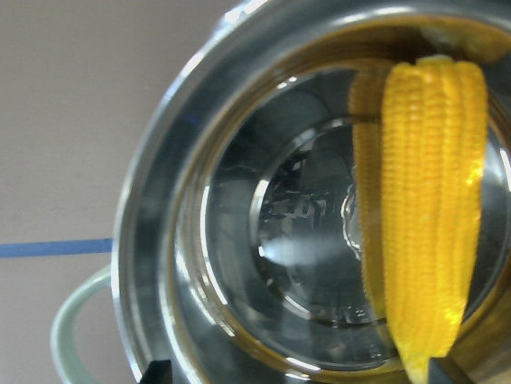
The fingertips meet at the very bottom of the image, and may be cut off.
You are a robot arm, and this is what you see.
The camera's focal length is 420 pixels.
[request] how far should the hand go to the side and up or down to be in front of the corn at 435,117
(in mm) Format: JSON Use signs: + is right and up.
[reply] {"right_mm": 64, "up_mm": 99}
